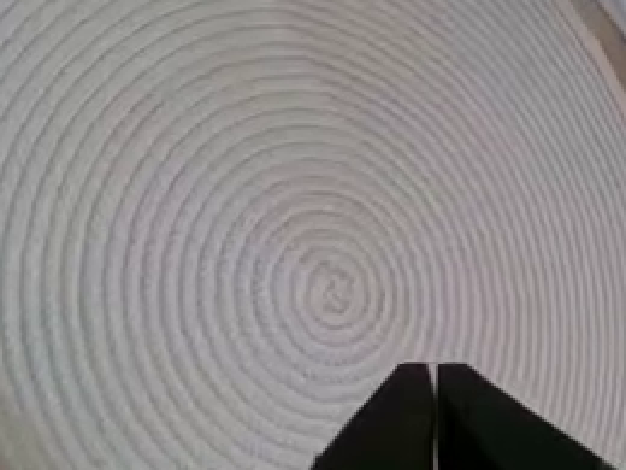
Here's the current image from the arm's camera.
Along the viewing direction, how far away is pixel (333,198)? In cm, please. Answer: That's 27.0 cm.
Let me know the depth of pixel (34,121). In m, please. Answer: I'd estimate 0.229 m.
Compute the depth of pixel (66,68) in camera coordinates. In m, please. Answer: It's about 0.237 m away.
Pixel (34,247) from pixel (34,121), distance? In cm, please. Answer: approx 3.7 cm
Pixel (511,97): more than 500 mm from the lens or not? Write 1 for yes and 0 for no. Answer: 0
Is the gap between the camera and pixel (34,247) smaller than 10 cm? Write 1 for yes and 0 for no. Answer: 0
